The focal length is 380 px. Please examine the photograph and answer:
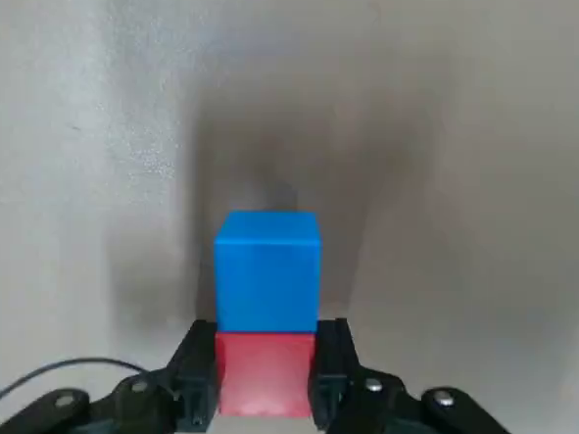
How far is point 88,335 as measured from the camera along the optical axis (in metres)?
0.162

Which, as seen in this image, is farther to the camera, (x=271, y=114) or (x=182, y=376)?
(x=271, y=114)

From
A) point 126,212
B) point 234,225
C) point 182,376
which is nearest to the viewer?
point 182,376

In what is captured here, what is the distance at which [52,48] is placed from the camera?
13.1 cm

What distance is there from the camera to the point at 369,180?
16.1 cm

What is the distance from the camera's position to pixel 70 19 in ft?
0.425

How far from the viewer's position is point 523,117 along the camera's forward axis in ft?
0.535

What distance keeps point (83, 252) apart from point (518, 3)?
201 mm

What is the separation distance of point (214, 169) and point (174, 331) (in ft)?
0.243

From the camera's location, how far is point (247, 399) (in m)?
0.129

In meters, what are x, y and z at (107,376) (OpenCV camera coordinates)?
(-0.081, 0.071, 0.169)

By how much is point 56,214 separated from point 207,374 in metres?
0.090

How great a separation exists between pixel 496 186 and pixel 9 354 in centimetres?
22.4

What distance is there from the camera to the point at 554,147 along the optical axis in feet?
0.555

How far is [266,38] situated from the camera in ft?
0.459

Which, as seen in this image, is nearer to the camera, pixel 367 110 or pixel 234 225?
pixel 234 225

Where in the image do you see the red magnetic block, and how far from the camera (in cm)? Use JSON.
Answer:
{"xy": [264, 378], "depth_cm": 12.7}

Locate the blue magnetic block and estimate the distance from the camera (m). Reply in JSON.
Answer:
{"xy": [267, 282], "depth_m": 0.121}

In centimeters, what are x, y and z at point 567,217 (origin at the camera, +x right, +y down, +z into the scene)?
(13.5, 0.0, 18.1)
